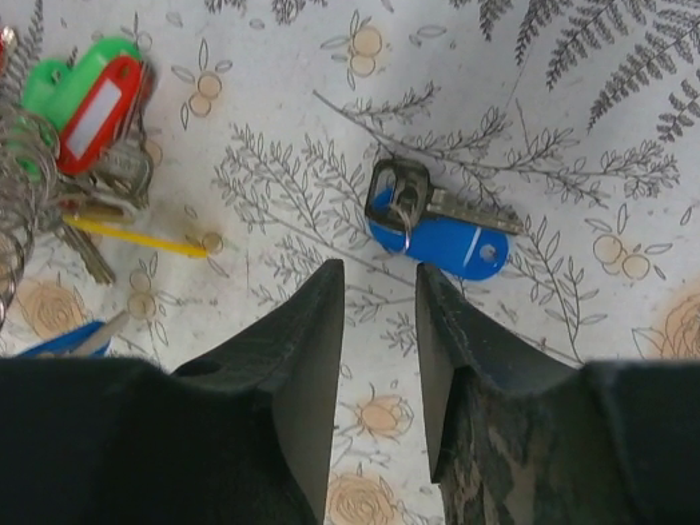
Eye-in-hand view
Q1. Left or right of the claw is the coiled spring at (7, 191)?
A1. left

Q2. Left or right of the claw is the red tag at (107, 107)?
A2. left

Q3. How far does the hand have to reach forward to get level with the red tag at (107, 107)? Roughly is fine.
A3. 6 cm

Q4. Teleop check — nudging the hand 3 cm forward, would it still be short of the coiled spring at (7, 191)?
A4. no

